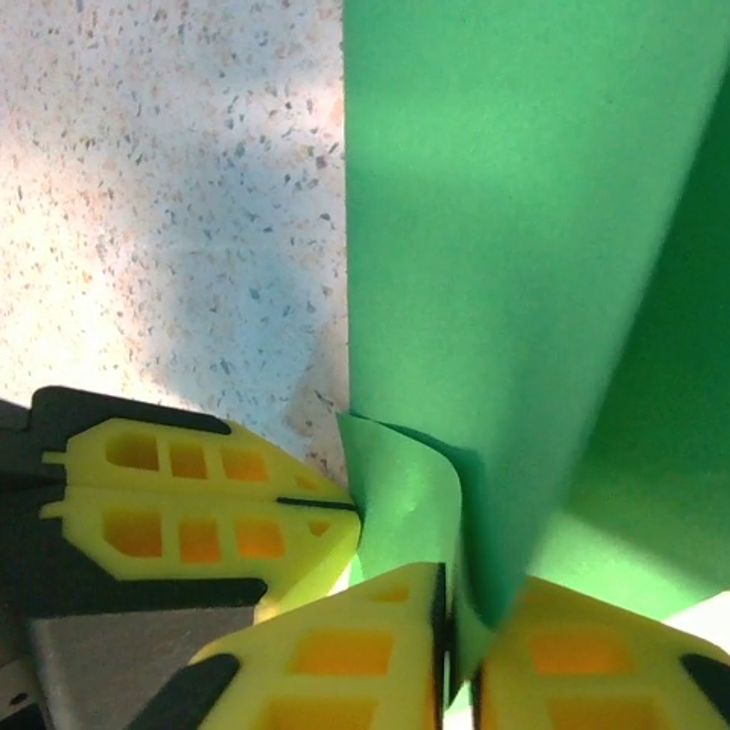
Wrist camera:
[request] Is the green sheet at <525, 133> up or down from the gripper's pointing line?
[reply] Up.
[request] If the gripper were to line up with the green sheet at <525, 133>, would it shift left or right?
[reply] right
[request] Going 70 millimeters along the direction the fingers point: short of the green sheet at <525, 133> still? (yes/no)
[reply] No.
